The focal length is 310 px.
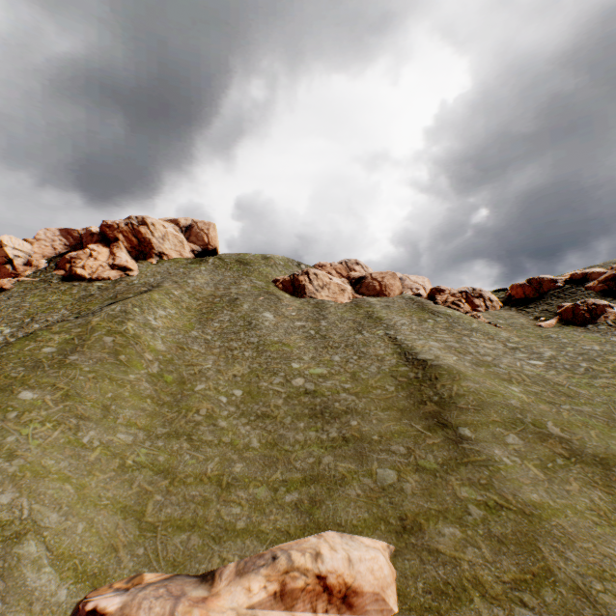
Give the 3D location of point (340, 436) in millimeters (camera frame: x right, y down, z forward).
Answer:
(2272, 9059, 21664)

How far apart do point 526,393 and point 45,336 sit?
1714 inches

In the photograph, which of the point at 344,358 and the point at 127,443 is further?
the point at 344,358

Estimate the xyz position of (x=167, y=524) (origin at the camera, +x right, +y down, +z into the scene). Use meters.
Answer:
(-6.96, 10.76, 15.30)

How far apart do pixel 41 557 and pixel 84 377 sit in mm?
14849

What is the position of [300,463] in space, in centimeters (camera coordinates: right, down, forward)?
(-46, 991, 1960)

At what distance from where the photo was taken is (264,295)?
54.7m

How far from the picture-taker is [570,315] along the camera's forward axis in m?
44.3

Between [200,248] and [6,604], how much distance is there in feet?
243

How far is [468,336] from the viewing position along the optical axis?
3871 centimetres

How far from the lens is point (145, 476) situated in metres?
17.9

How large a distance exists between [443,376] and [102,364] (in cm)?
2980

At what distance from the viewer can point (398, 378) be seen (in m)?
28.7

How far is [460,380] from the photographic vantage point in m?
25.8

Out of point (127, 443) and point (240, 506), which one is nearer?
point (240, 506)

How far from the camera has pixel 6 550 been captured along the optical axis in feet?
39.6

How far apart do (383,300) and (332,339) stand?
62.3 feet

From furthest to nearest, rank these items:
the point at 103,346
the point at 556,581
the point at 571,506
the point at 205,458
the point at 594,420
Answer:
the point at 103,346 > the point at 594,420 > the point at 205,458 > the point at 571,506 > the point at 556,581

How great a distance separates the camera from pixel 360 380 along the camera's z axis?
2899 cm

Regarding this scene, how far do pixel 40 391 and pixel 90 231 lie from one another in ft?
190

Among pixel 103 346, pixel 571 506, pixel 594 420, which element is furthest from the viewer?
pixel 103 346

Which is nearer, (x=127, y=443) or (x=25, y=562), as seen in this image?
(x=25, y=562)

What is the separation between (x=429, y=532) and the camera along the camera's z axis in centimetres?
1421
